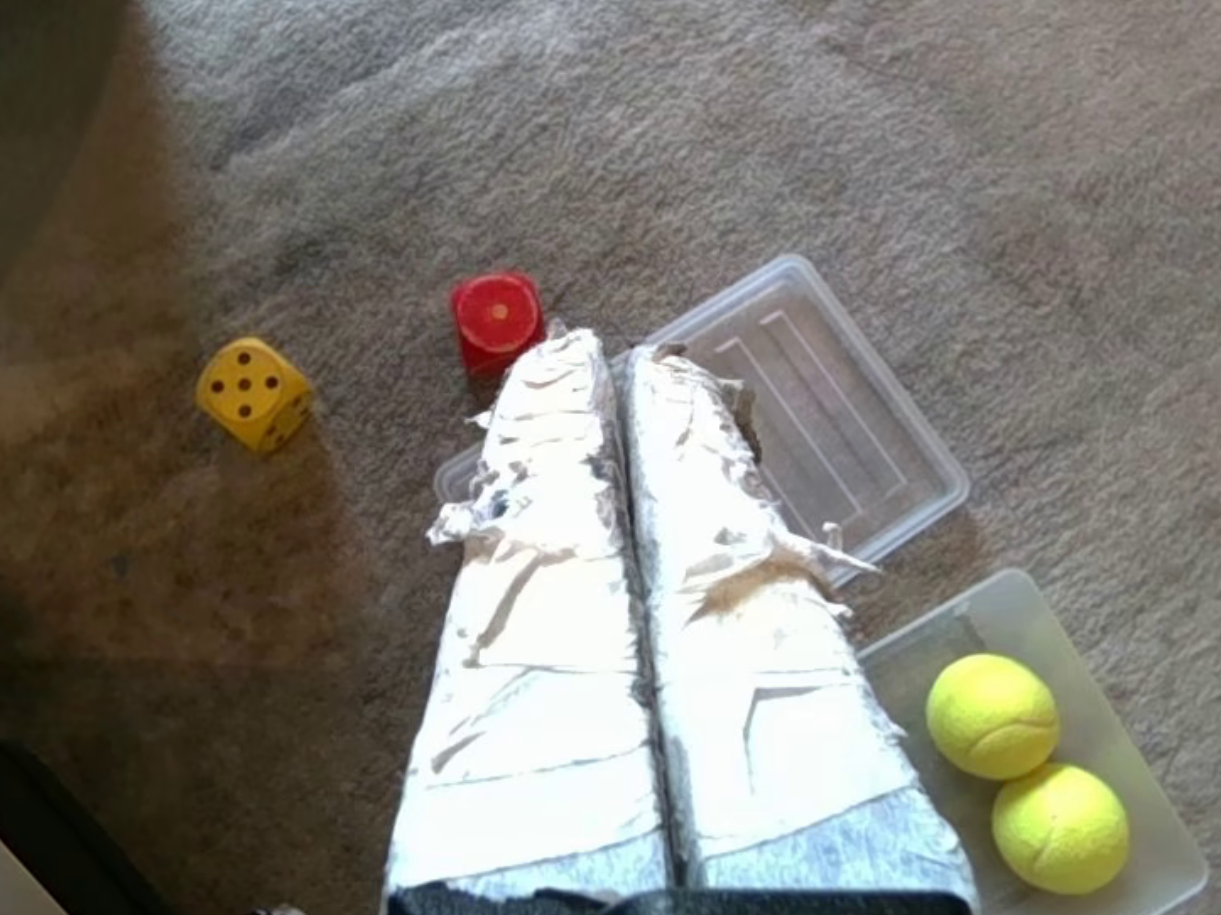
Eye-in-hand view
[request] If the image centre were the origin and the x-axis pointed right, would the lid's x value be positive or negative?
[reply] Positive.
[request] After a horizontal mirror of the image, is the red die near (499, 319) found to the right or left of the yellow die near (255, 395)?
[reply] Left.
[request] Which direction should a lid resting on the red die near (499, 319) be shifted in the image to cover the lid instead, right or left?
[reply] Right.
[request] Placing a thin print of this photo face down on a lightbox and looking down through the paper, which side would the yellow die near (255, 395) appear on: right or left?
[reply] Right.
